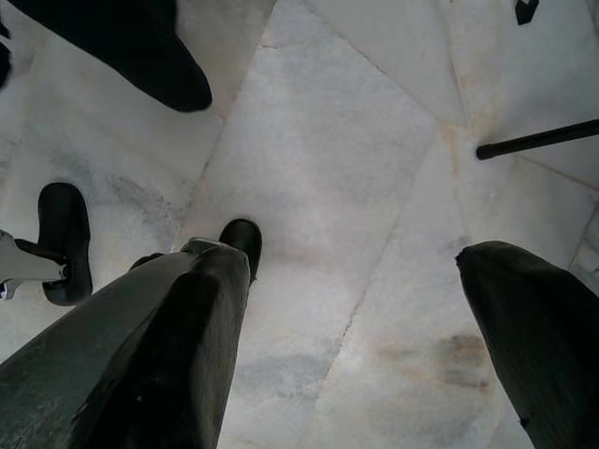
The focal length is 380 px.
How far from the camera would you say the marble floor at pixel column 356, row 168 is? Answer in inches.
about 23 inches
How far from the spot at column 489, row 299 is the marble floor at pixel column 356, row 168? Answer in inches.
about 20 inches
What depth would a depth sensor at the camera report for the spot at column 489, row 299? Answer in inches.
about 3 inches
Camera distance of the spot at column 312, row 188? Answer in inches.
about 23 inches
